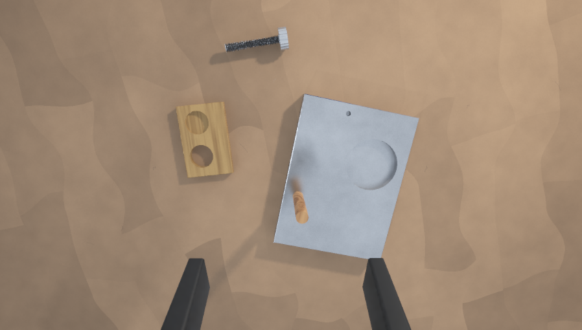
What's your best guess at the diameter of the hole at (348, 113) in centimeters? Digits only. 0.5
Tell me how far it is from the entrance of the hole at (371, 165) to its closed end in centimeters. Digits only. 0.7
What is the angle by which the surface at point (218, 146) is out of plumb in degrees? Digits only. 90
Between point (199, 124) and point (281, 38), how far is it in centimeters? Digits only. 10.9
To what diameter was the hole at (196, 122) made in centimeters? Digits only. 2.2
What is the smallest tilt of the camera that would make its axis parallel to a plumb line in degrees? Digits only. 11
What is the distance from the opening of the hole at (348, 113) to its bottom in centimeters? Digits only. 0.6
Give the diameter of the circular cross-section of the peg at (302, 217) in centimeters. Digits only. 1.0
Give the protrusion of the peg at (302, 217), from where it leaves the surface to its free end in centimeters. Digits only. 5.9
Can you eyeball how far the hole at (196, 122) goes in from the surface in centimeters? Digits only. 0.4
